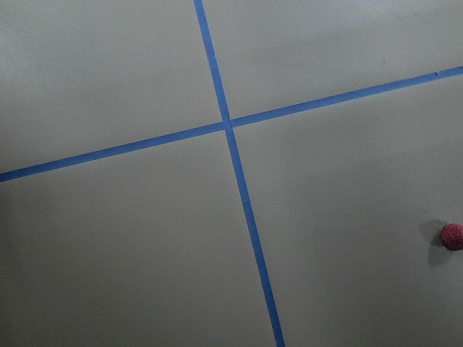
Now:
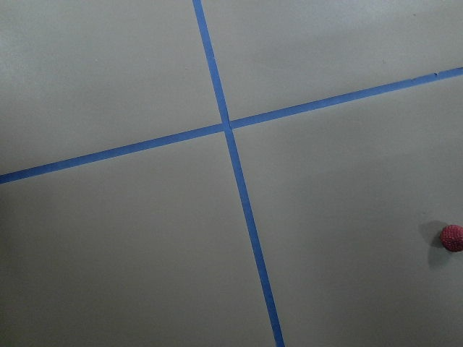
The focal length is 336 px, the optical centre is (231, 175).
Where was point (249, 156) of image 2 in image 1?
[250, 155]
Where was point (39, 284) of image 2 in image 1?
[39, 282]
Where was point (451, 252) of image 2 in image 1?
[451, 251]
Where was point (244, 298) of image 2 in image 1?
[244, 297]
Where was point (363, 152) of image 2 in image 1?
[363, 151]
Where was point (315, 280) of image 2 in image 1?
[315, 278]
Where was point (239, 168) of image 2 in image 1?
[239, 166]
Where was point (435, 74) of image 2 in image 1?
[436, 74]
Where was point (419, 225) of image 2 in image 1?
[420, 224]
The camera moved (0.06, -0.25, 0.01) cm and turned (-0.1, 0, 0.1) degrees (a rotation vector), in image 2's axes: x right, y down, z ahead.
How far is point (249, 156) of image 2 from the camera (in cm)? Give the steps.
In image 1: (250, 155)
Lens distortion: small
With the camera's turn undone = (250, 155) rotated by (0.1, 0, -0.1) degrees = (250, 154)
Disparity in y = 154 − 156 = -2 px, too small to triangulate
Depth ≈ 40.3 cm
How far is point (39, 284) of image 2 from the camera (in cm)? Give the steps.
In image 1: (39, 282)
Lens distortion: small
With the camera's turn undone = (39, 282) rotated by (0.1, 0, -0.1) degrees = (39, 282)
Disparity in y = 282 − 284 = -2 px, too small to triangulate
Depth ≈ 39.0 cm
